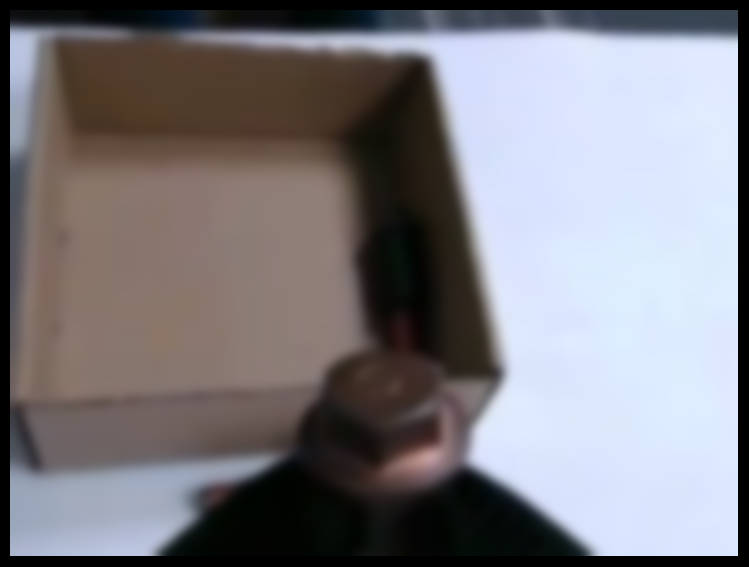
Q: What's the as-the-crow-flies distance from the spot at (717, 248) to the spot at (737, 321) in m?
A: 0.041 m
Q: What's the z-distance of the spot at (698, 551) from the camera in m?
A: 0.317 m
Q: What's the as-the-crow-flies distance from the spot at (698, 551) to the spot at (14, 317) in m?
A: 0.267 m
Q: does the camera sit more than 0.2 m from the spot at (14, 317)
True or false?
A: true
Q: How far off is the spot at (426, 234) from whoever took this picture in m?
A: 0.360 m
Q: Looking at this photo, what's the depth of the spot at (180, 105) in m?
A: 0.372 m
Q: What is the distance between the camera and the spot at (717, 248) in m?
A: 0.408 m
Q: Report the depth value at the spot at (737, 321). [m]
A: 0.384 m
